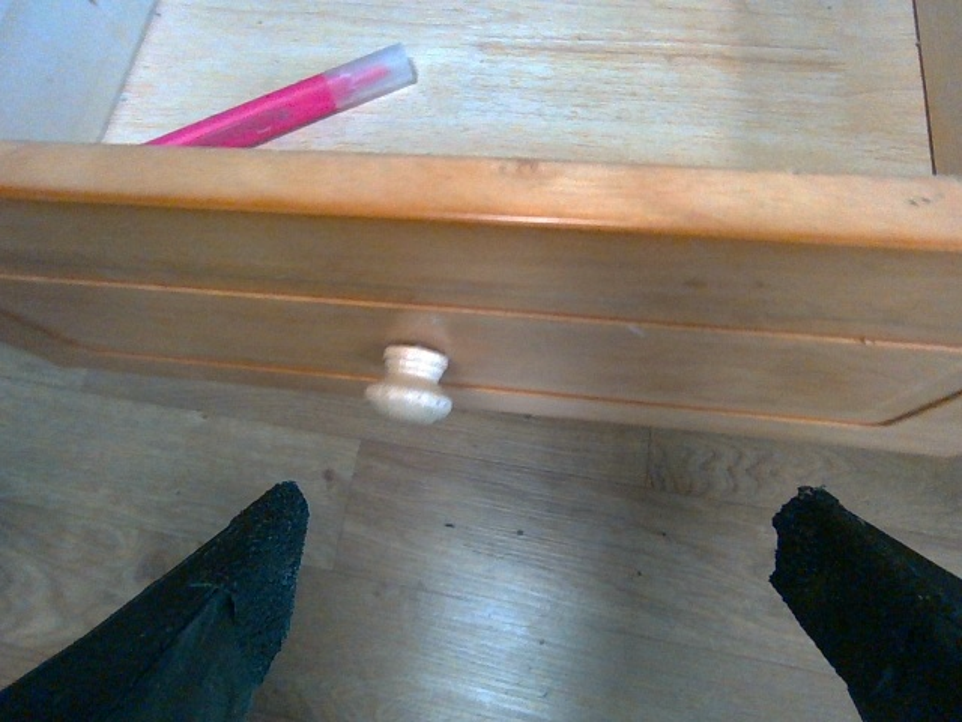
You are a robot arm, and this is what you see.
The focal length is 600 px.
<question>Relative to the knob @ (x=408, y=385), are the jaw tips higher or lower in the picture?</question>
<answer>In the picture, the jaw tips appear lower than the knob @ (x=408, y=385).</answer>
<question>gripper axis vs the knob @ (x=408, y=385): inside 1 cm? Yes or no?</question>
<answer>No.</answer>
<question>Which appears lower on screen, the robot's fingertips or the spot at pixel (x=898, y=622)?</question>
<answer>In the image, the spot at pixel (x=898, y=622) appears lower than the robot's fingertips.</answer>
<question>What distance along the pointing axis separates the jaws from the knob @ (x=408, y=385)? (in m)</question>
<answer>The forward distance from the fingertips along the tool axis to the knob @ (x=408, y=385) is 0.066 m.</answer>
